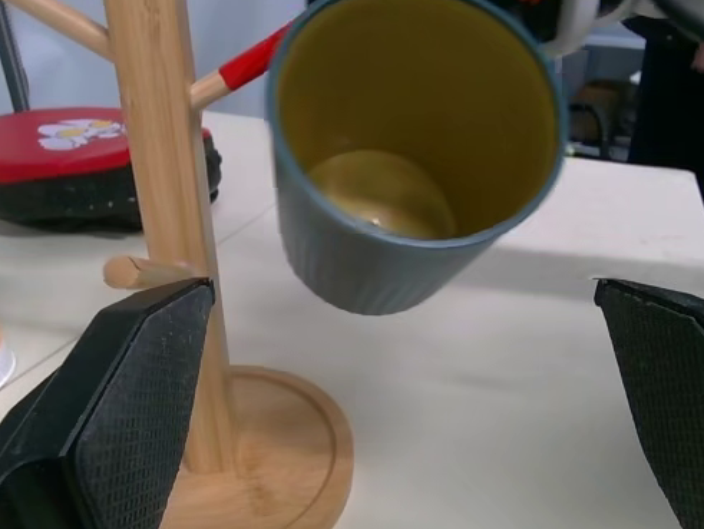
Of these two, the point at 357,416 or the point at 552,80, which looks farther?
the point at 357,416

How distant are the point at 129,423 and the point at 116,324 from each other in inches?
0.53

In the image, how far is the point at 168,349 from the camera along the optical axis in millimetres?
81

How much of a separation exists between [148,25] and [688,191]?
644 millimetres

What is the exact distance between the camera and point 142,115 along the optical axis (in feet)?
0.575

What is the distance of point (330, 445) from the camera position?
0.877 feet

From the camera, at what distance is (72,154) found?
0.463 m

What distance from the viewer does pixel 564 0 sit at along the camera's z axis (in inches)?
8.22

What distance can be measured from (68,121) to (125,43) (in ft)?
1.497

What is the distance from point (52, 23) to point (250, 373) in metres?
0.190

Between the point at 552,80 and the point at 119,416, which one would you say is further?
the point at 552,80

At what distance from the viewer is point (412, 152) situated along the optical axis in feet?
0.698

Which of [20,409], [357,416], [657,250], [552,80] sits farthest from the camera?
[657,250]

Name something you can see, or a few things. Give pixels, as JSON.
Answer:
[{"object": "red-tipped peg", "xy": [248, 60]}]

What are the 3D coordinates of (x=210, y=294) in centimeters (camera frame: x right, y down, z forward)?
(-2.6, 0.6, 10.5)

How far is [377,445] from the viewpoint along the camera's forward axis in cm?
28.3

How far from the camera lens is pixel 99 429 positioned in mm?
62

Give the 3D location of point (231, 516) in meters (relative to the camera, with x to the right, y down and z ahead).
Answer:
(-0.050, 0.105, 0.233)
